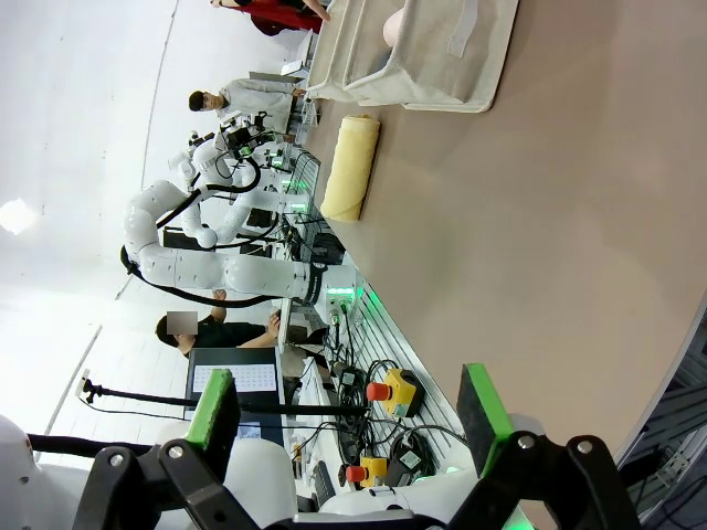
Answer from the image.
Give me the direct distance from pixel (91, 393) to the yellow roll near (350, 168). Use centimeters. About 73.3 centimetres, straight-line.
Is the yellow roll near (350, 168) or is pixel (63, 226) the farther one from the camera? Pixel (63, 226) lies farther out.
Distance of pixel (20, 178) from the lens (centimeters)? Close to 342.3 centimetres.
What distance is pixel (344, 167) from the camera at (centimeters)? Estimated at 76.8 centimetres.
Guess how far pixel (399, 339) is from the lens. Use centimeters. Roughly 91.2 centimetres.
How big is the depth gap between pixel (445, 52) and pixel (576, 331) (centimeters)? The gap is 10.3 centimetres.
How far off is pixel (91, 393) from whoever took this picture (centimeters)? Close to 70.9 centimetres.
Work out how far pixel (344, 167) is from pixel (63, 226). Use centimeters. Estimated: 457.5 centimetres.
